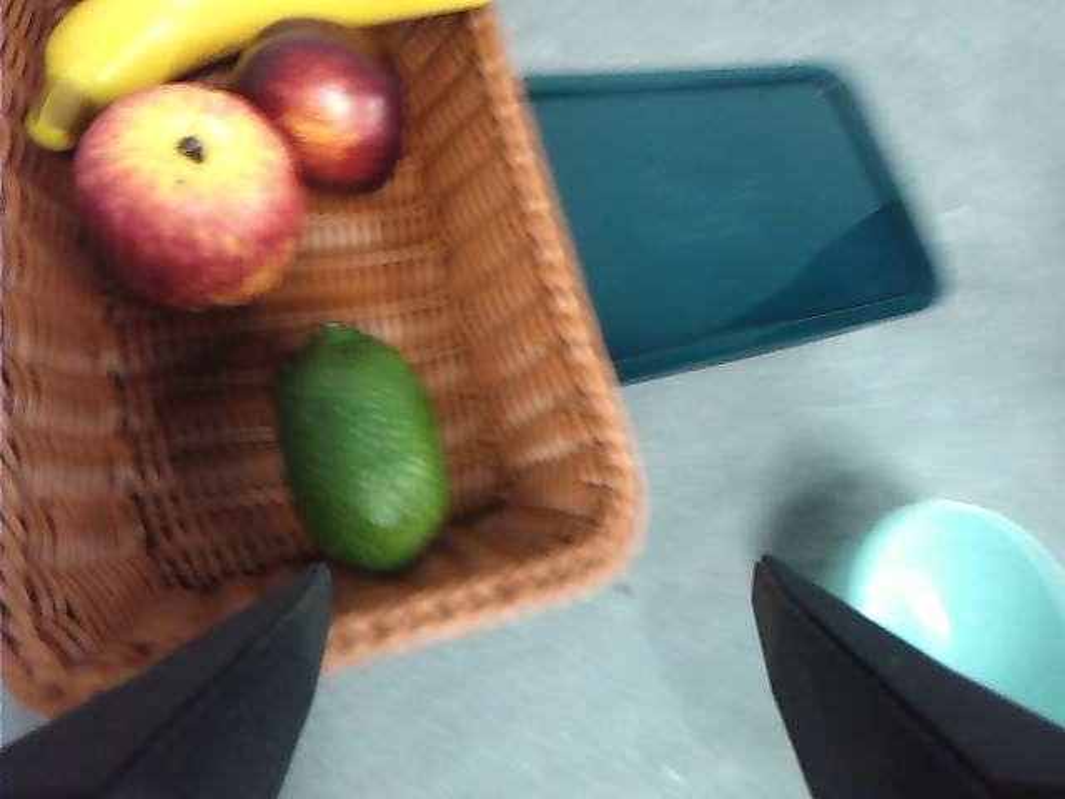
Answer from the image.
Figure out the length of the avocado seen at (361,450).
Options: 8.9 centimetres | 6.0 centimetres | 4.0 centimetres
8.9 centimetres
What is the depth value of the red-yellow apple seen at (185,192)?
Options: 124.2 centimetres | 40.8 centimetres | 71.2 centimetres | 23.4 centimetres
23.4 centimetres
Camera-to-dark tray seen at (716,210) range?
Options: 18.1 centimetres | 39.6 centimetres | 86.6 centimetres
39.6 centimetres
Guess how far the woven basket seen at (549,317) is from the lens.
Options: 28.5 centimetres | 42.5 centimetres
28.5 centimetres
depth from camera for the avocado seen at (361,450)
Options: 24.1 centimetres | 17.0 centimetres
24.1 centimetres
